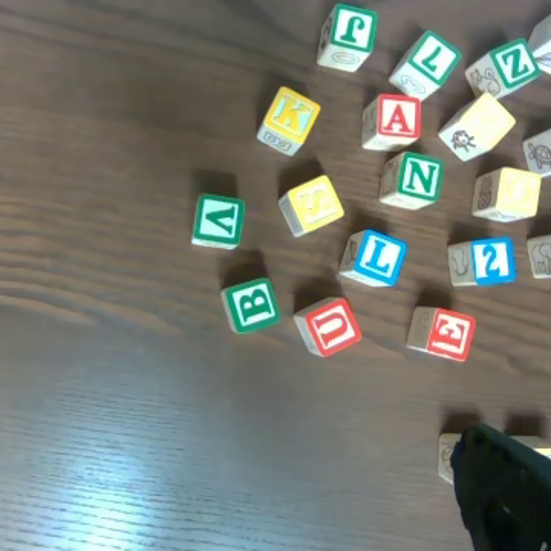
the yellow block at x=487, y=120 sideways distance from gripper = Right: 19 centimetres.
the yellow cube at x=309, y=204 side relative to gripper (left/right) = Right.
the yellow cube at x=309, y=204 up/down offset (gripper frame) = Down: 3 centimetres.
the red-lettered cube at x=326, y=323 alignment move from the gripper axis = Right: 8 centimetres, down: 10 centimetres.
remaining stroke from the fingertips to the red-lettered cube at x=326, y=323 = 21 centimetres.
